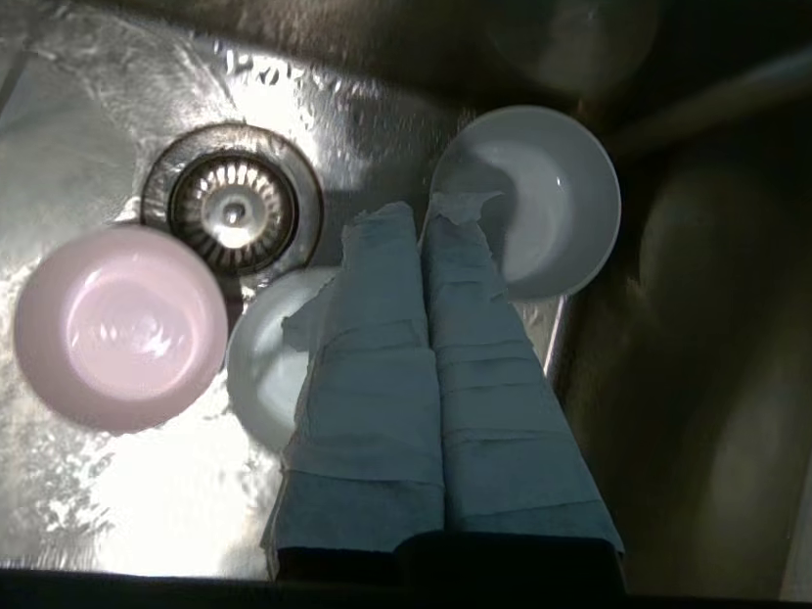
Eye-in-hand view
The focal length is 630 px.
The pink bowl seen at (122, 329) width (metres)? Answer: 0.133 m
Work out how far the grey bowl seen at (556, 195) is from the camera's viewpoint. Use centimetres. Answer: 42.9 cm
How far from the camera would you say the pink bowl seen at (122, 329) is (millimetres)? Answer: 405 mm
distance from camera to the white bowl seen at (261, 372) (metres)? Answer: 0.411 m
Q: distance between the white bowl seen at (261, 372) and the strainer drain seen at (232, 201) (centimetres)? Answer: 11.5 cm
